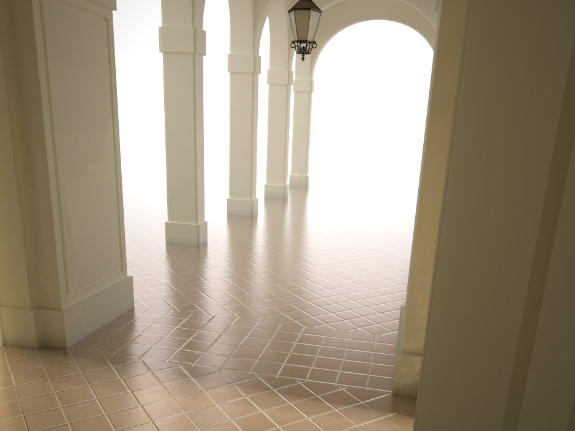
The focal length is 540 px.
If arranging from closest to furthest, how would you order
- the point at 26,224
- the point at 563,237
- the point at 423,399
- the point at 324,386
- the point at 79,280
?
the point at 563,237 < the point at 423,399 < the point at 324,386 < the point at 26,224 < the point at 79,280

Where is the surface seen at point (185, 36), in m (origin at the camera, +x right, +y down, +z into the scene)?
(-1.84, -3.18, 10.27)

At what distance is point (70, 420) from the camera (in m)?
4.30

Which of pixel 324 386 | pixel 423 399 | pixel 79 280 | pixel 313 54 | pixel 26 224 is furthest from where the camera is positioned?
pixel 313 54

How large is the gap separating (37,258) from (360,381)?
3606 millimetres

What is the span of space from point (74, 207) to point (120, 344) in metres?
1.57

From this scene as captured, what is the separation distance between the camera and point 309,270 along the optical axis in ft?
30.5

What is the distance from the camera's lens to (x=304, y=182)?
21921 mm

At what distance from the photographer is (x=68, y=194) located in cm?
577

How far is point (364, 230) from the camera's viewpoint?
519 inches

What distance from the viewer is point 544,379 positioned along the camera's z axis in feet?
1.13

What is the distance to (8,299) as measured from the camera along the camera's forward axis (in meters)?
5.70

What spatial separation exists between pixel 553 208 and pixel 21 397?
523 cm

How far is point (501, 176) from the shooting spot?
0.63 metres

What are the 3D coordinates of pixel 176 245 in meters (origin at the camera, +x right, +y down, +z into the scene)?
(-2.24, 0.60, 10.82)

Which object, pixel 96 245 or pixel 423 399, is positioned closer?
pixel 423 399

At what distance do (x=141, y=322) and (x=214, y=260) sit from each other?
3.26 metres

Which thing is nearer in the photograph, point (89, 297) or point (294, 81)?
point (89, 297)

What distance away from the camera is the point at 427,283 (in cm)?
478

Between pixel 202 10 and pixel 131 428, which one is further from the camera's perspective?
pixel 202 10

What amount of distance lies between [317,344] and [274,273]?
120 inches

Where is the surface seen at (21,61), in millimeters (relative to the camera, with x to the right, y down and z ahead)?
(-2491, -1421, 5333)

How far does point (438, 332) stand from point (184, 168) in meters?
9.84
